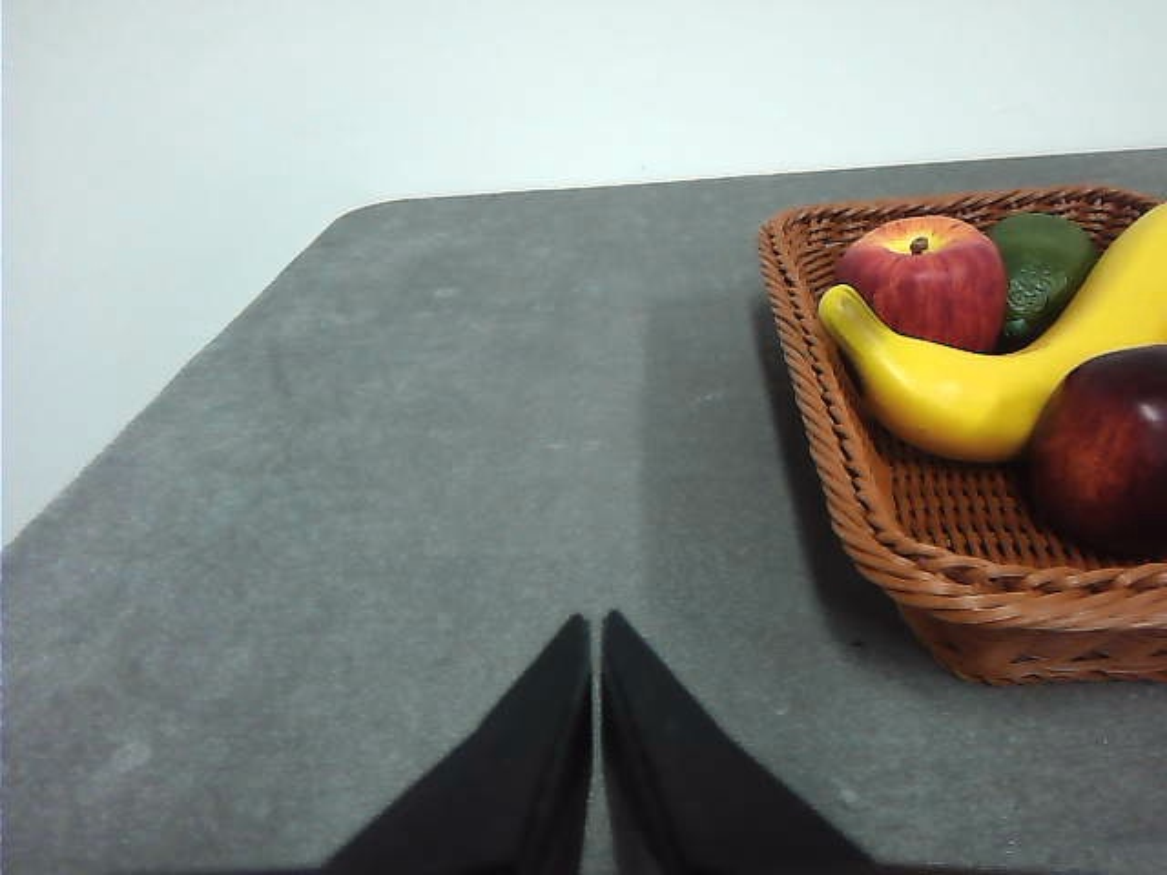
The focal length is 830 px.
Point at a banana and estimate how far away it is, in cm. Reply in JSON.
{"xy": [994, 365], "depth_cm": 30.0}
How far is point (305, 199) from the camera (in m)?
0.725
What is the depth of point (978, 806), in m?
0.217
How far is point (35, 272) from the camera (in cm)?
76.9
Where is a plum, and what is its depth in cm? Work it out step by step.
Pixel: (1104, 447)
Edges: (1095, 360), (1095, 549)
Apparent size = 549 - 360 = 189 px
Real size ≈ 6.1 cm
Distance = focal length * real size / apparent size = 830 * 6.1 / 189 = 26.8 cm
